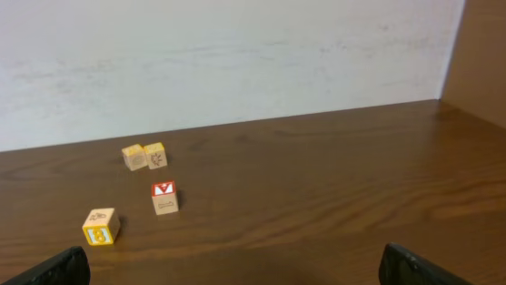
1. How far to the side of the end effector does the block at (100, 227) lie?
146 mm to the left
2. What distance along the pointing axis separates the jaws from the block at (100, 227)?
200 mm
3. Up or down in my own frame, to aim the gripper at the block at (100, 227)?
down
